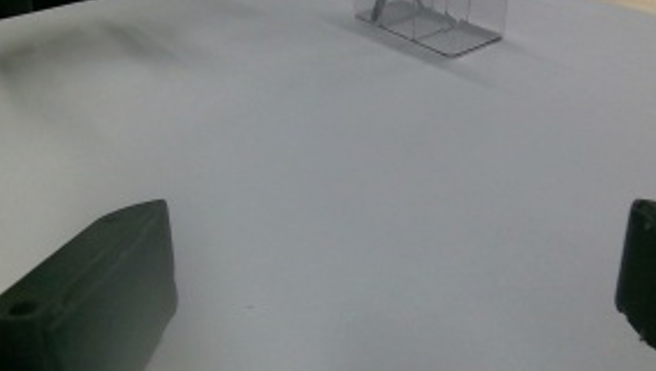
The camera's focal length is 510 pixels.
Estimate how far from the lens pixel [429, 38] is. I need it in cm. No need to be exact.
About 37 cm from the camera.

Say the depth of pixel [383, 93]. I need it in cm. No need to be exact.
33 cm from the camera.

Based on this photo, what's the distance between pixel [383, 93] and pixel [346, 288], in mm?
Around 164 mm, point to point.

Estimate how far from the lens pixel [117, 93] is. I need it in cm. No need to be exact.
About 37 cm.

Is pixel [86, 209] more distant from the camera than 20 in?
No.

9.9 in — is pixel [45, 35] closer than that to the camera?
No.

